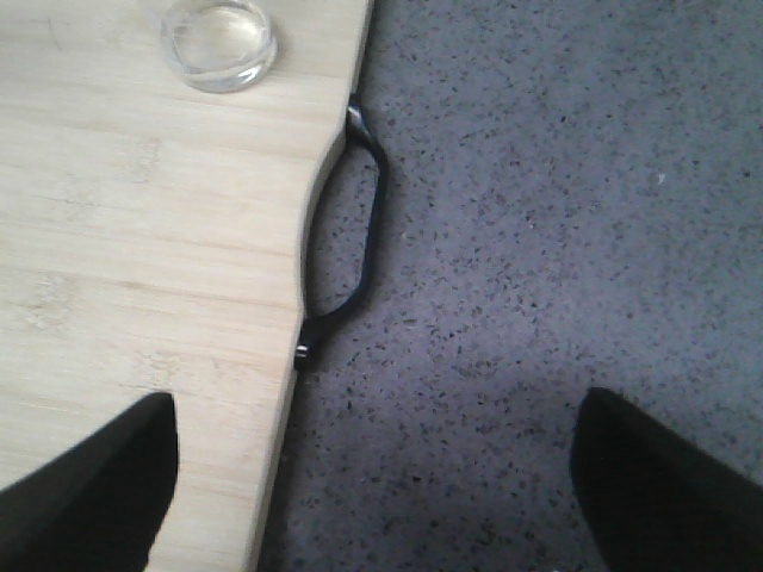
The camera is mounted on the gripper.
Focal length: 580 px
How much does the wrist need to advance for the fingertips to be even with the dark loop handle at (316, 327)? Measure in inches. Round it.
3 in

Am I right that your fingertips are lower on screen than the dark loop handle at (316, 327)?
yes

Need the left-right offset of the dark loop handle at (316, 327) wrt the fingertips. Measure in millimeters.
left 23 mm

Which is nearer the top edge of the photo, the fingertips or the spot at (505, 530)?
the fingertips

